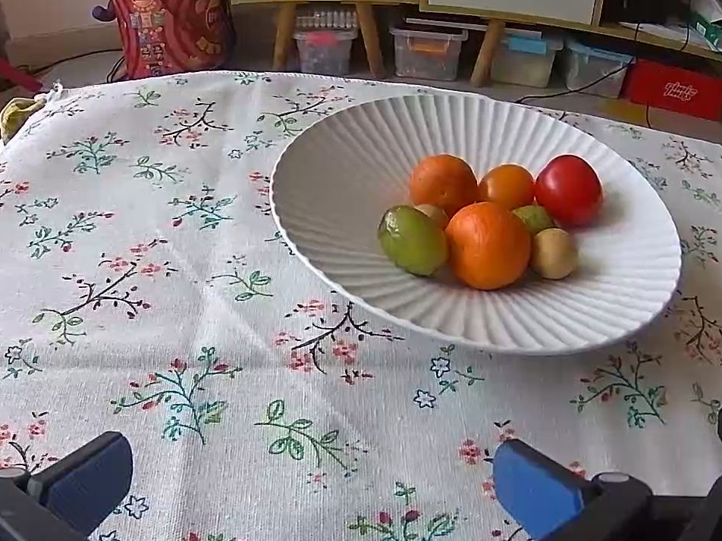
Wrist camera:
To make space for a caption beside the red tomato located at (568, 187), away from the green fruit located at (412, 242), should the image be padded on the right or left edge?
Right
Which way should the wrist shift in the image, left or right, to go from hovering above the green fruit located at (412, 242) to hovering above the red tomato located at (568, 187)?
Right
